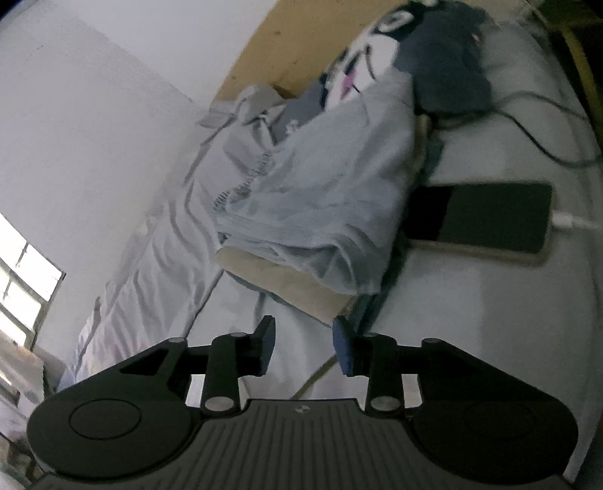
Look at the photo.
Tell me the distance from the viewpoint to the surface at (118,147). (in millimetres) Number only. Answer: 1147
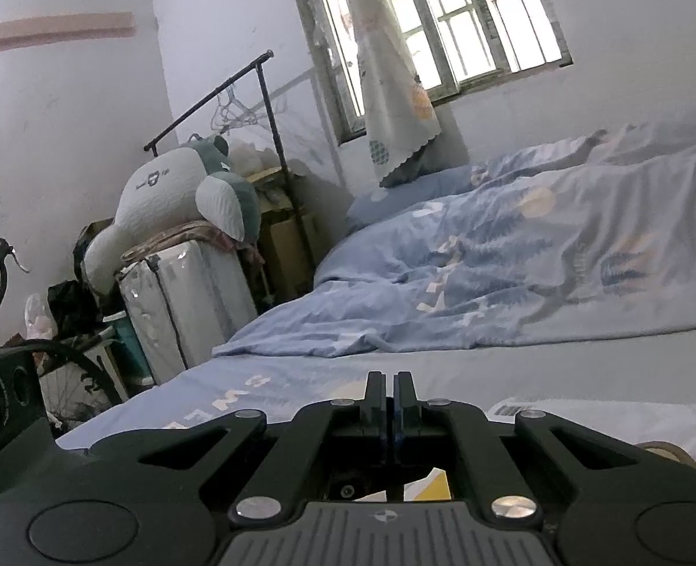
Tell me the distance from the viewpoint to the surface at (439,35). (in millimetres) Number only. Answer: 1341
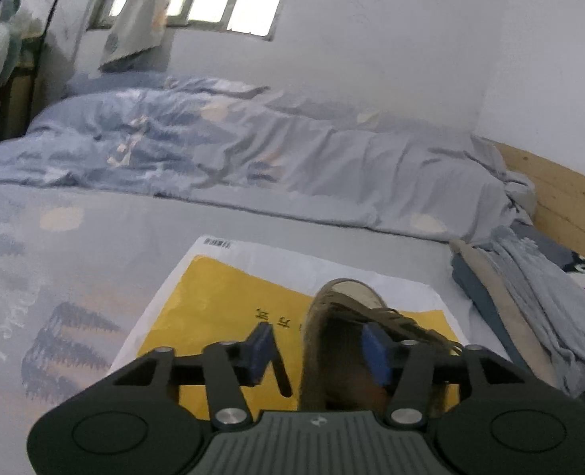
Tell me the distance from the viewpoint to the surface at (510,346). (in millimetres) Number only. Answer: 320
